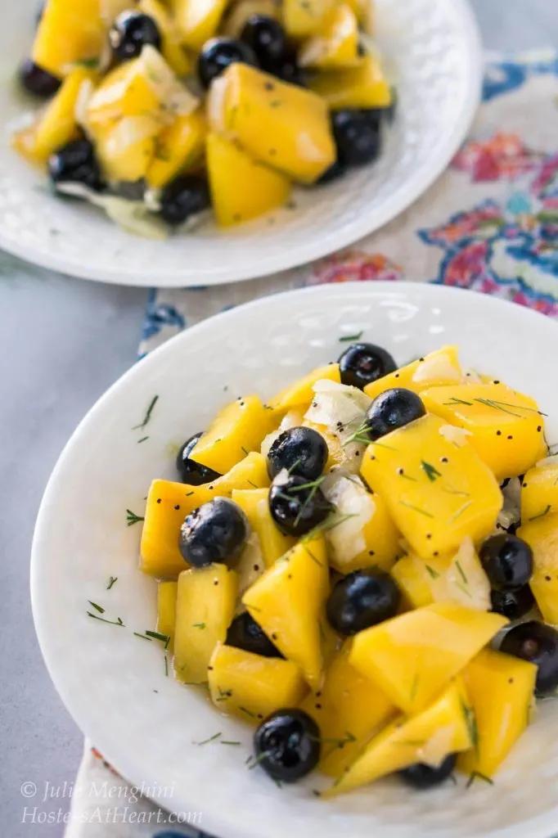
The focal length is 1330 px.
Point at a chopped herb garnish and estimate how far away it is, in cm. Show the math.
Location: (470, 723)
Endpoints: (461, 697), (478, 752)
Span in pixels = √((478 − 461)² + (752 − 697)²) = 58 px
Real span ≈ 1.2 cm
Depth = focal length × real span ÷ span in pixels = 1330 × 1.2 ÷ 58 = 27.5 cm
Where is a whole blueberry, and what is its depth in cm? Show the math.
Location: (213, 533)
Endpoints: (184, 558), (241, 510)
Span in pixels = √((241 − 184)² + (558 − 510)²) = 75 px
Real span ≈ 1.7 cm
Depth = focal length × real span ÷ span in pixels = 1330 × 1.7 ÷ 75 = 30.1 cm
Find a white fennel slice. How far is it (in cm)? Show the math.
Location: (348, 515)
Endpoints: (347, 477), (348, 561)
Span in pixels = √((348 − 347)² + (561 − 477)²) = 84 px
Real span ≈ 1.9 cm
Depth = focal length × real span ÷ span in pixels = 1330 × 1.9 ÷ 84 = 30.1 cm
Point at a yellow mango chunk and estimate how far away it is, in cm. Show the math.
Location: (422, 651)
Endpoints: (365, 674), (504, 618)
Span in pixels = √((504 − 365)² + (674 − 618)²) = 150 px
Real span ≈ 3.1 cm
Depth = focal length × real span ÷ span in pixels = 1330 × 3.1 ÷ 150 = 27.5 cm
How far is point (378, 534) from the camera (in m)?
0.294
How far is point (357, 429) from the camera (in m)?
0.313
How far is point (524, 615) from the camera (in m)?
0.305
